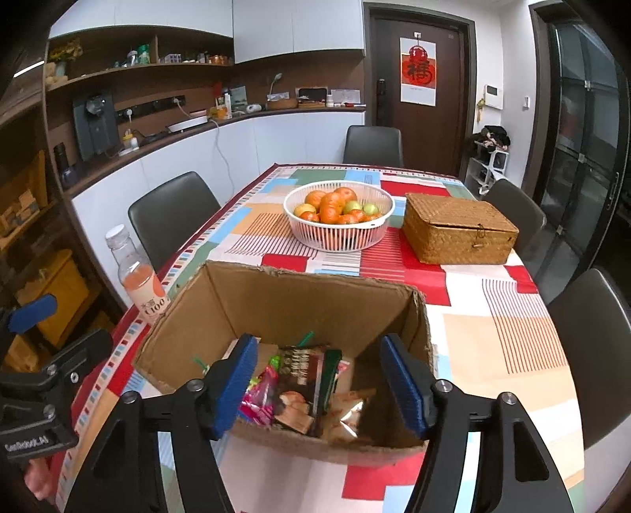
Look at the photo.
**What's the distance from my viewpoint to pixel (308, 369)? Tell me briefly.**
It's roughly 25.5 centimetres from the lens.

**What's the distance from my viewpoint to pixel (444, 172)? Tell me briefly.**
It's roughly 205.9 centimetres from the lens.

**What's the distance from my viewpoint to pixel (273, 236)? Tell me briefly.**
It's roughly 56.8 centimetres from the lens.

